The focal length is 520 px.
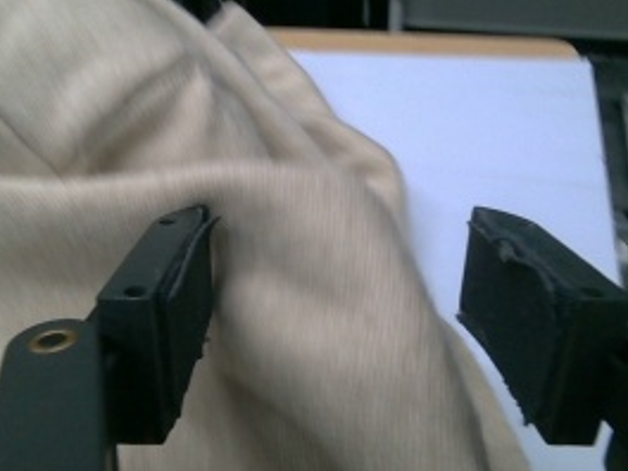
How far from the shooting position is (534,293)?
0.263 ft

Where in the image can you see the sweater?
[29, 184]

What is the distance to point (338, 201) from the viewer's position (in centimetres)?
10.9

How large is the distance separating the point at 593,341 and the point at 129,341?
6.5 cm

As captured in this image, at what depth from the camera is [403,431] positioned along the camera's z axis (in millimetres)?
91

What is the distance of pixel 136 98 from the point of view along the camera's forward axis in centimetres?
13.1

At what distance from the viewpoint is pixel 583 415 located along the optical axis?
3.03 inches

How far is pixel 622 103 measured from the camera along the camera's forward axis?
1.581 metres

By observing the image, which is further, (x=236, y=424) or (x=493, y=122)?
(x=493, y=122)

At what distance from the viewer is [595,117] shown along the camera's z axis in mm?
314

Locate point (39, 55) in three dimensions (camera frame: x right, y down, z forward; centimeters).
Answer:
(-7.1, -4.6, 12.9)

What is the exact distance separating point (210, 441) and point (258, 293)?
51 millimetres

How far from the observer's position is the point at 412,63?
1.290 feet

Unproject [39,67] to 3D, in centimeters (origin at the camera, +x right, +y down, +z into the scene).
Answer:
(-7.0, -4.3, 12.8)

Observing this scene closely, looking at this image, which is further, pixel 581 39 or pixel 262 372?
pixel 581 39

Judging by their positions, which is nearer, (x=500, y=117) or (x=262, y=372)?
(x=262, y=372)

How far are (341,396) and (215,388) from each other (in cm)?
5.0
